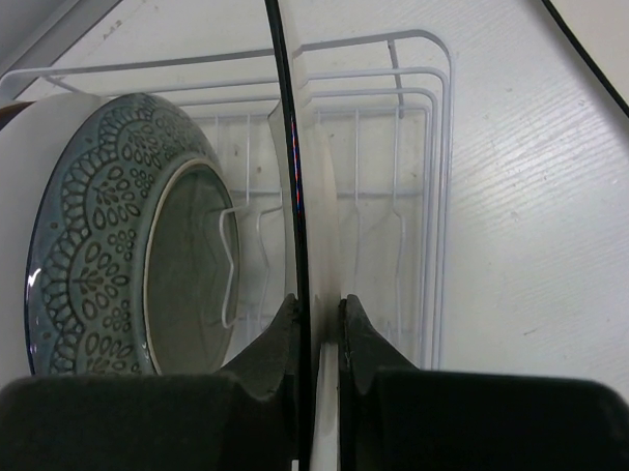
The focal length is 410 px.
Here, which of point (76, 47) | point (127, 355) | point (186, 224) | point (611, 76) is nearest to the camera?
point (127, 355)

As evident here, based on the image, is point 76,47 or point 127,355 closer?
point 127,355

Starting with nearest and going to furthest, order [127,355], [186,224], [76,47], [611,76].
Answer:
[127,355] → [186,224] → [611,76] → [76,47]

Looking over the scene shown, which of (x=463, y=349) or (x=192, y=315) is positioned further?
(x=463, y=349)

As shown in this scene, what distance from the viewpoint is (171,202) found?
0.691ft

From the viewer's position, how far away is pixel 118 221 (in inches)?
6.92

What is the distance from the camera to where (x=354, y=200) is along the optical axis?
33.2cm

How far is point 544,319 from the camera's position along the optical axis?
0.29m

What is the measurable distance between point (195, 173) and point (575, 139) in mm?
258

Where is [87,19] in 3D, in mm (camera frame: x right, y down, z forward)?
(-222, -212, 401)

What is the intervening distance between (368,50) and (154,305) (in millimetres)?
249

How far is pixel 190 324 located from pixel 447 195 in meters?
0.20

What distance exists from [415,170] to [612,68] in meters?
0.15

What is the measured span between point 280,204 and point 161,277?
16.7 centimetres

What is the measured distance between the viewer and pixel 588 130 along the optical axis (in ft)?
0.91

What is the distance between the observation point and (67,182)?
0.535 feet

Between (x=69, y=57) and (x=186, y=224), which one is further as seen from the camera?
(x=69, y=57)

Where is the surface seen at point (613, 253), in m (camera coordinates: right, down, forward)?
(0.210, 0.012, 0.279)

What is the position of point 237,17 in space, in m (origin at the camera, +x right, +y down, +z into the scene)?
(-0.066, -0.188, 0.352)

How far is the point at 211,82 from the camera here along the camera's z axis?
1.190 feet

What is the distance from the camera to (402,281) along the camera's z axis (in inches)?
12.79

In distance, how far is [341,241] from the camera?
1.106 ft

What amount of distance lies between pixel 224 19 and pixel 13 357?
31.1 cm
